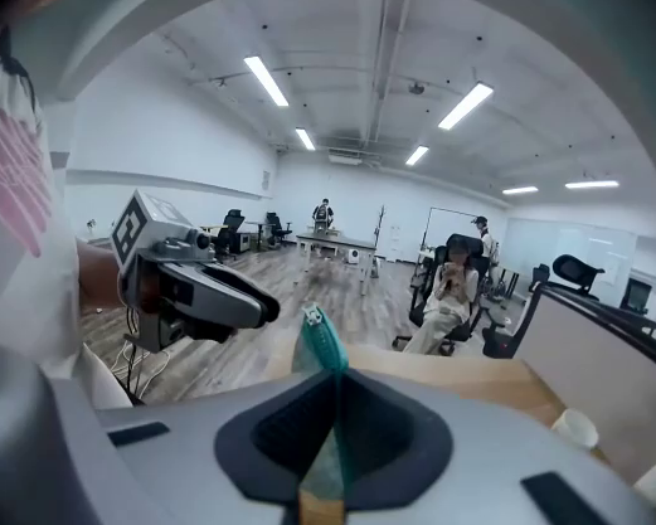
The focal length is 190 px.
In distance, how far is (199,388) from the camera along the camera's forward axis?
928 millimetres

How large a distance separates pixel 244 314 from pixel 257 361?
140.5cm

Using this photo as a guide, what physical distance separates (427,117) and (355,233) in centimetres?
365.3

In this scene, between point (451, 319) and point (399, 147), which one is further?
point (399, 147)

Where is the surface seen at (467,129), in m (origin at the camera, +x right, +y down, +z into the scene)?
(2.936, -2.918, 3.005)

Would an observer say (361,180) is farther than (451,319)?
Yes

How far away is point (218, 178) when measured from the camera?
3.600 metres

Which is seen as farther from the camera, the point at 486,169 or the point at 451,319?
the point at 486,169

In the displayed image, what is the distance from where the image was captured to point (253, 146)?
446.5 cm

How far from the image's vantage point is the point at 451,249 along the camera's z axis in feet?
4.447

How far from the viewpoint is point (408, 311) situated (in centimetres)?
243.9

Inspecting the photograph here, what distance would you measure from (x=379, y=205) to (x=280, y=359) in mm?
5791

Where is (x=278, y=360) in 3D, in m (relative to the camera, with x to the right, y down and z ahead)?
(-0.112, 0.219, 0.388)

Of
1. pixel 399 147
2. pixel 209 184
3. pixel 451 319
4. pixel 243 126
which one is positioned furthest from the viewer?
pixel 399 147

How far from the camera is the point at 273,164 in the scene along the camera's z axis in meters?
5.694

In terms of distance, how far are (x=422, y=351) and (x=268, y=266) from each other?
10.247 ft

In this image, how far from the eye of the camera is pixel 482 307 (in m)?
1.127

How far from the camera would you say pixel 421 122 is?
3431 millimetres

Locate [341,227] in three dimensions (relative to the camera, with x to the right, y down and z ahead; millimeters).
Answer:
(429, -1110, 5873)

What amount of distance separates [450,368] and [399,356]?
14.6 cm

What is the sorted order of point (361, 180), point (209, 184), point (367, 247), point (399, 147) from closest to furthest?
point (367, 247)
point (209, 184)
point (399, 147)
point (361, 180)

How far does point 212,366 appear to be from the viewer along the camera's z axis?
1122 mm

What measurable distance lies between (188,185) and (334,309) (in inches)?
132.70
